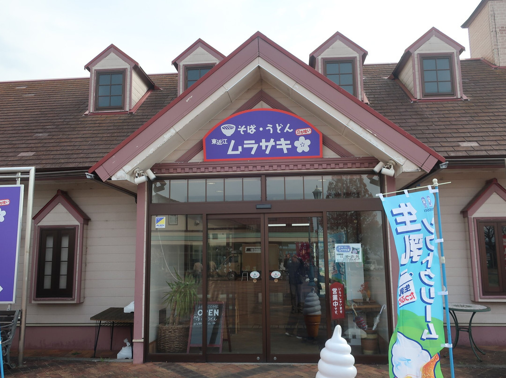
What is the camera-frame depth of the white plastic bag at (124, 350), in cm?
696.1
